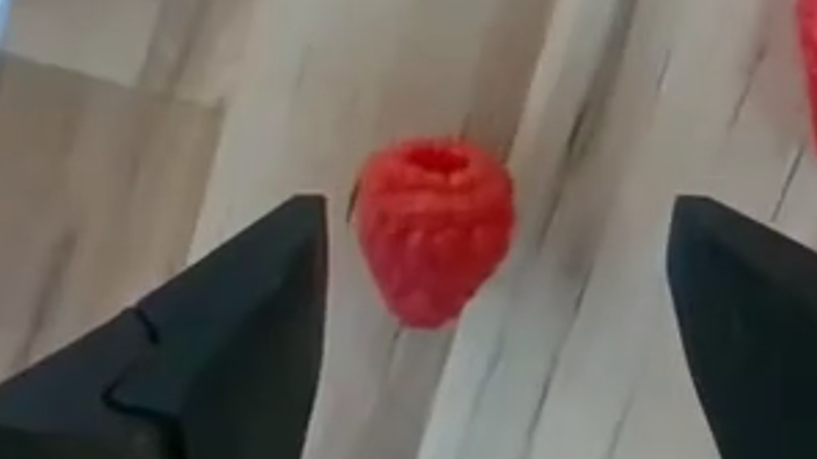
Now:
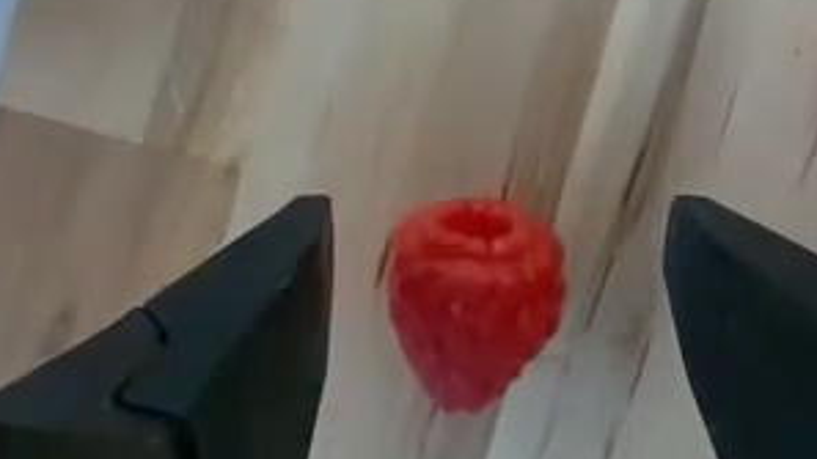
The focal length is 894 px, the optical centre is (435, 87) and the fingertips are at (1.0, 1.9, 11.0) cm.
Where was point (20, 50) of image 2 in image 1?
[26, 1]
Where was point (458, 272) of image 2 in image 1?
[419, 203]
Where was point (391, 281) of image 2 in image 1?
[360, 213]
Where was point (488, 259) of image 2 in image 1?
[446, 191]
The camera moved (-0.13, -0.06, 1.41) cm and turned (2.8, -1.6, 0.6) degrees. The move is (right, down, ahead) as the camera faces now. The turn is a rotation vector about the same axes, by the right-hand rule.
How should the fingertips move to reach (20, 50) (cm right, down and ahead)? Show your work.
Match in image 1: (26, 1)
Lens distortion: small
Without the rotation = (26, 1) rotated by (-2.8, 1.6, -0.6) degrees = (56, 50)
Parallax in x = 56 - 20 = 36 px
Pixels from centre = 56 - 435 = -379 px
Depth = (focal length × move right - pixels from centre × move ahead) / parallax = (894 × (-0.13) - (-379) × 1.41) / 36 = (-116.22 - (-534.39)) / 36 = 418.17 / 36 = 11.6 cm
Right of the camera = (x - centre x) × depth / focal length = (20 - 435) × 11.6 / 894 = -5.4 cm
Down from the camera = (y - centre y) × depth / focal length = (50 - 87) × 11.6 / 894 = -0.5 cm
Offset = (right, down, depth) - fingertips = (-5.4, -0.5, 11.6) - (1.0, 1.9, 11.0) = (-6.4, -2.4, 0.6) cm
Between the fingers? no
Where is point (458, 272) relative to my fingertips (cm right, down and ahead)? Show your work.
Match in image 1: (419, 203)
Lens distortion: small
Without the rotation = (419, 203) rotated by (-2.8, 1.6, -0.6) degrees = (445, 248)
Parallax in y = 248 - 272 = -24 px
Pixels from centre = 248 - 87 = 161 px
Depth = (focal length × move down - pixels from centre × move ahead) / parallax = (894 × (-0.06) - 161 × 1.41) / (-24) = (-53.64 - 227.01) / (-24) = -280.65 / (-24) = 11.7 cm
Right of the camera = (x - centre x) × depth / focal length = (458 - 435) × 11.7 / 894 = 0.3 cm
Down from the camera = (y - centre y) × depth / focal length = (272 - 87) × 11.7 / 894 = 2.4 cm
Offset = (right, down, depth) - fingertips = (0.3, 2.4, 11.7) - (1.0, 1.9, 11.0) = (-0.7, 0.5, 0.7) cm
Between the fingers? maybe
